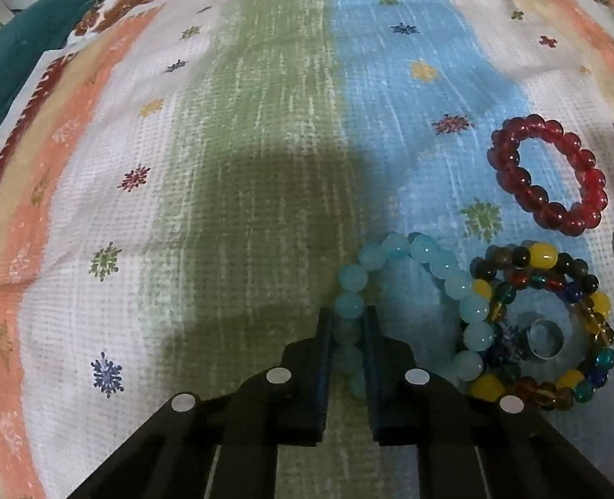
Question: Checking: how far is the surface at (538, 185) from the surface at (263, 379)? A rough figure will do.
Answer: approx. 6 inches

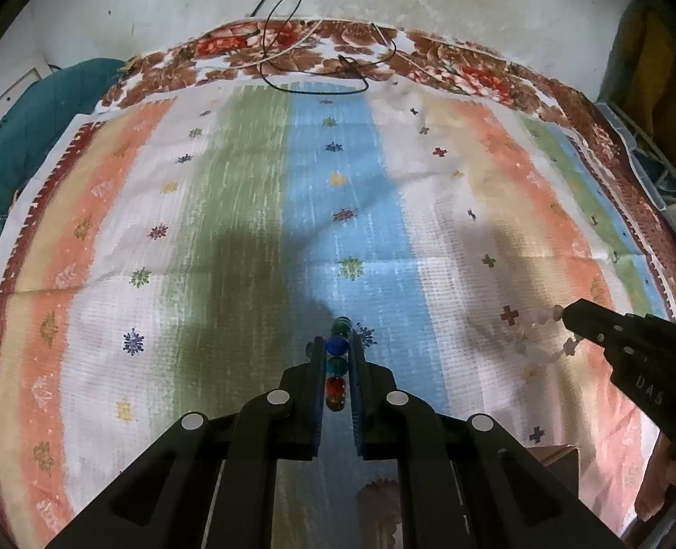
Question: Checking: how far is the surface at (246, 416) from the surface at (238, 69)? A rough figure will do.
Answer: approx. 25 inches

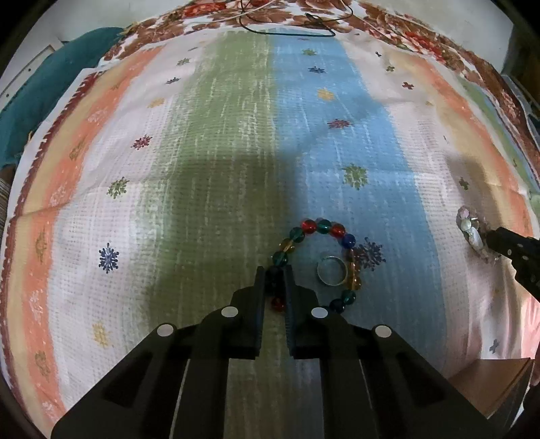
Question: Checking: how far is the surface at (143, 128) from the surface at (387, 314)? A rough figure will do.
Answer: approx. 10 inches

